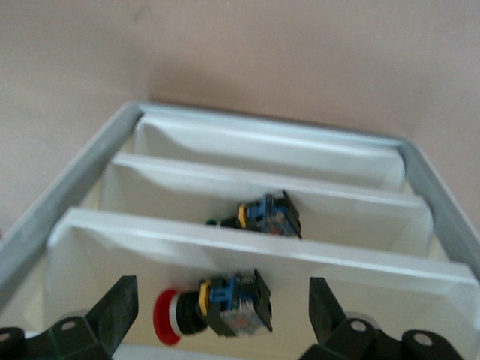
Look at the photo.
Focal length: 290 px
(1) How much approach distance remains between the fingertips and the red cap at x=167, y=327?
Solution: 3.2 cm or so.
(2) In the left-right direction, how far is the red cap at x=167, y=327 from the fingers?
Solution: Close to 4.1 cm left.
